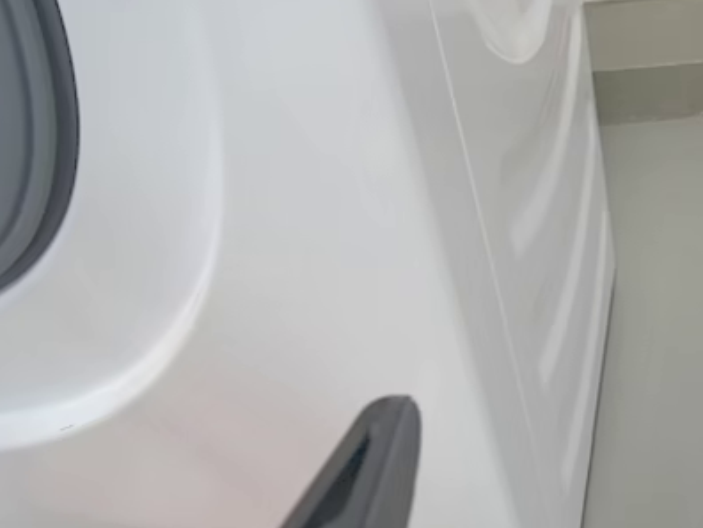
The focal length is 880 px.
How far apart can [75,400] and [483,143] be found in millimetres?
247

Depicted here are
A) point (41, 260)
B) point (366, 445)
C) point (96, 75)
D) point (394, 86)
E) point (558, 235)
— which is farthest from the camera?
point (558, 235)

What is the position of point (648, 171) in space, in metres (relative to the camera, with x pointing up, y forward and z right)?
(0.113, 1.003, 0.346)

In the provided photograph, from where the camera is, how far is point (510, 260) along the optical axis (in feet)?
1.449

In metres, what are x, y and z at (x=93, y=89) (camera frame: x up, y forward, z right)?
(0.066, 0.376, -0.097)

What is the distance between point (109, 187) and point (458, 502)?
214mm

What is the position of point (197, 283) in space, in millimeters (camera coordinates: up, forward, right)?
(-10, 399, -64)

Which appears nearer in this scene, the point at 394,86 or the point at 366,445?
the point at 366,445

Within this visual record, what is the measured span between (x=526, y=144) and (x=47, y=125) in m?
0.235

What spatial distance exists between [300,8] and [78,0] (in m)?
0.095

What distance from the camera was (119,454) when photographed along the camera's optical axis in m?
0.480

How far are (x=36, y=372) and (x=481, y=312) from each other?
0.238 meters

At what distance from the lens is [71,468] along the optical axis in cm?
50.0

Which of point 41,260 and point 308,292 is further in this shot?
point 41,260

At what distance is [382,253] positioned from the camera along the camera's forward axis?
0.353 m

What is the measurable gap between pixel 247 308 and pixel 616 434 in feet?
1.297

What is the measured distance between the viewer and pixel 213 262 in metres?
0.383

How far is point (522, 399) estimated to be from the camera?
0.449m

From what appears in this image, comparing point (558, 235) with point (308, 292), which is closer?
point (308, 292)

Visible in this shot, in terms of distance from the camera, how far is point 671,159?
3.335 feet

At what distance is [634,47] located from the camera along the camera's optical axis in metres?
1.136

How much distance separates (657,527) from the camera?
0.587m

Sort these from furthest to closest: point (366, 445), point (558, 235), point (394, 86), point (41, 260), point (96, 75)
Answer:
point (558, 235), point (41, 260), point (96, 75), point (394, 86), point (366, 445)
